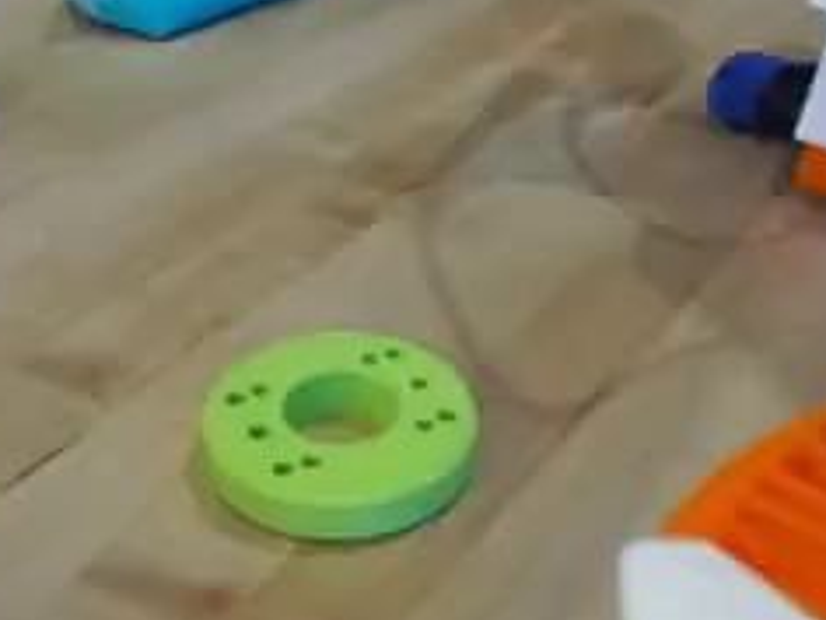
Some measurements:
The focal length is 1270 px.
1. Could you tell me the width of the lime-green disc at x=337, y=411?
3.4 in
